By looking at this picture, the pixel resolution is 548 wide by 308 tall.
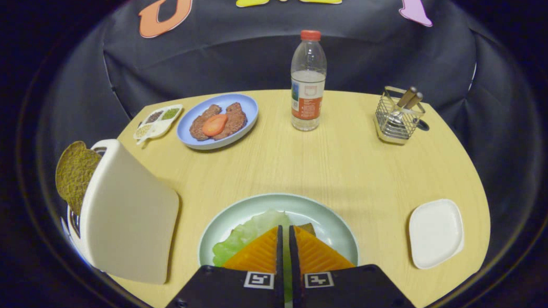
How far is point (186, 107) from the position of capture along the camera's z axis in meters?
0.485

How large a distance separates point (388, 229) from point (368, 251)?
0.170 ft

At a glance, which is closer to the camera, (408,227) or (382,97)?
(408,227)

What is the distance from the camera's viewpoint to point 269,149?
332mm

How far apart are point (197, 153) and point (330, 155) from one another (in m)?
0.275

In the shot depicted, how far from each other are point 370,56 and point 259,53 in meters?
0.413

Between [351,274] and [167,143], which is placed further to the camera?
[167,143]

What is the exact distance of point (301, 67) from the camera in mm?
246

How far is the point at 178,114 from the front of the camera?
0.455 m

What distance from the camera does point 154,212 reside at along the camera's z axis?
17.7 cm

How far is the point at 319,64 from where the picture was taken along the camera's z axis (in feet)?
0.770

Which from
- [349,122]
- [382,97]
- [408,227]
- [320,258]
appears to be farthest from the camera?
[349,122]

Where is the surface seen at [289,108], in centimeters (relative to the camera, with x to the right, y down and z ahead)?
(3.8, -13.9, 42.9)

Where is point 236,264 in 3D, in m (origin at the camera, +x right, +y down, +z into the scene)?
(-0.025, 0.078, 0.080)

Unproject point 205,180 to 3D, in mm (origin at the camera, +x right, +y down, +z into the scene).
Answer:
(-127, 55, 290)

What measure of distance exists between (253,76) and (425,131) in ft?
2.050

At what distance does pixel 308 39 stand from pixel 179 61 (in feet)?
1.887

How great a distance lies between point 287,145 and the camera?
1.097 ft

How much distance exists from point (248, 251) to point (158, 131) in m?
0.448

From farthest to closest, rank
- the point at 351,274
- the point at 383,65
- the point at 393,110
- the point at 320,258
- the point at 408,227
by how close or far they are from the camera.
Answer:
the point at 383,65 → the point at 393,110 → the point at 408,227 → the point at 320,258 → the point at 351,274

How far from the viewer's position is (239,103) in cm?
43.3

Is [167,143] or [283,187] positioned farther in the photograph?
[167,143]

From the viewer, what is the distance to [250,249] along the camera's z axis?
0.331 feet
